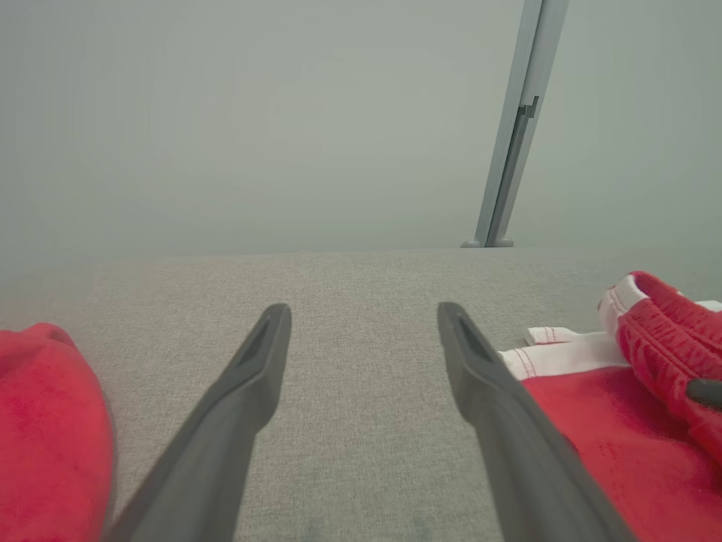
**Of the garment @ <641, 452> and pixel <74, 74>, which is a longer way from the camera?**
pixel <74, 74>

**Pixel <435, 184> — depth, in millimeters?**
683 mm

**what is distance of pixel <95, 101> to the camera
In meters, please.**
0.546 m

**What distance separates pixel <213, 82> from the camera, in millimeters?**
557 mm

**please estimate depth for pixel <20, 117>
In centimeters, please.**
53.9 cm

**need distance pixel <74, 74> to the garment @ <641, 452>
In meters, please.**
0.752 m

